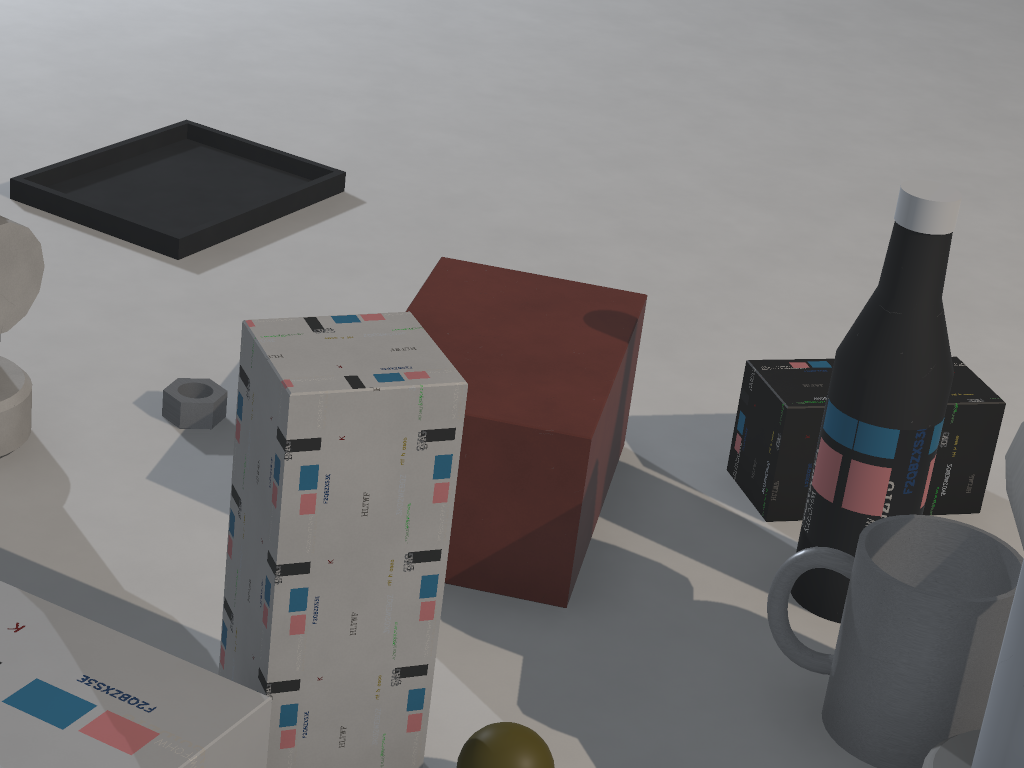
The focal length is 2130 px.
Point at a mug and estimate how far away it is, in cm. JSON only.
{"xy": [906, 635], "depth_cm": 96.3}
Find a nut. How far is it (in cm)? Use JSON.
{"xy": [194, 403], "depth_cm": 121.4}
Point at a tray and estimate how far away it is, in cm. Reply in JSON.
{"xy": [178, 188], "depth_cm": 155.5}
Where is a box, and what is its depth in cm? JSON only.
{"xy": [531, 418], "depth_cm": 106.0}
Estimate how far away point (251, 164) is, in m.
1.62
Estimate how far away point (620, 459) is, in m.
1.25
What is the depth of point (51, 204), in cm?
148.8
